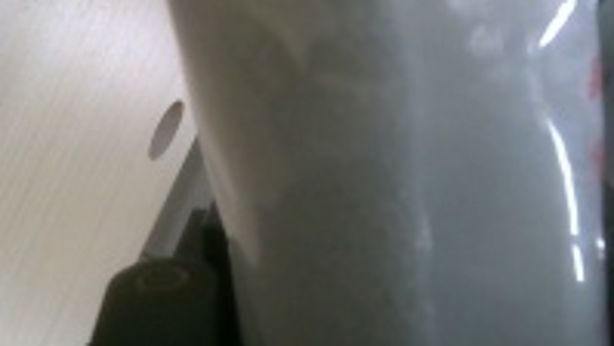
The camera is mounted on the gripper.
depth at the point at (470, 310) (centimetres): 6.4
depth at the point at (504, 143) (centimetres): 6.1
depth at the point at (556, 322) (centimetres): 6.5
